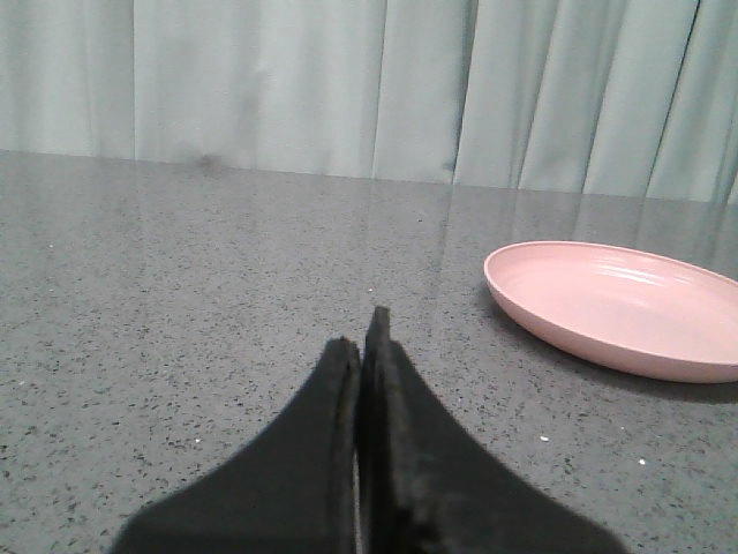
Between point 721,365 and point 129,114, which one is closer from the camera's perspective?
point 721,365

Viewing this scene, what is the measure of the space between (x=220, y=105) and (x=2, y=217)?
320 millimetres

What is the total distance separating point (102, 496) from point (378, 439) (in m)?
0.173

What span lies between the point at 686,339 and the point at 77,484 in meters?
0.365

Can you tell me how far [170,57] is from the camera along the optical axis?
28.58 inches

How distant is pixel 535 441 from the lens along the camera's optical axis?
0.885ft

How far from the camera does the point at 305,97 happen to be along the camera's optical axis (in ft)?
2.478

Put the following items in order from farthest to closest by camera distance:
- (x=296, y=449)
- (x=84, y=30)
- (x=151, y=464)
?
(x=84, y=30)
(x=151, y=464)
(x=296, y=449)

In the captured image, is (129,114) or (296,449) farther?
(129,114)

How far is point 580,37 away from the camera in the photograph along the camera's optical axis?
747 mm

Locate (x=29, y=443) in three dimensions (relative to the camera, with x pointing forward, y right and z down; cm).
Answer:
(24.1, -14.4, 8.1)

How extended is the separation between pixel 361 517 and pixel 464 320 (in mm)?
294

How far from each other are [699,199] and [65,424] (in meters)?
0.868

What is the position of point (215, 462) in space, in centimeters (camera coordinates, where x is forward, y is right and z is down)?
(23.8, -6.5, 8.8)

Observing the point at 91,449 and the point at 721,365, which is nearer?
the point at 91,449

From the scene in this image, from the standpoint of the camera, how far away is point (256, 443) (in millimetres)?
78

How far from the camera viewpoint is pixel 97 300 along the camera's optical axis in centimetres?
37.3

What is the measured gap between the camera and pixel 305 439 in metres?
0.079

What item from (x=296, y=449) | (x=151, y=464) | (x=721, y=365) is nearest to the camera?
(x=296, y=449)

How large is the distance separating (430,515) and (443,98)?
29.33 inches

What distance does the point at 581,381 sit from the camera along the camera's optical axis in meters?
0.325

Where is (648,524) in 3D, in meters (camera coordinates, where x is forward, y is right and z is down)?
(0.226, 0.110, 0.108)

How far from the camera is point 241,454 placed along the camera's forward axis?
0.074m
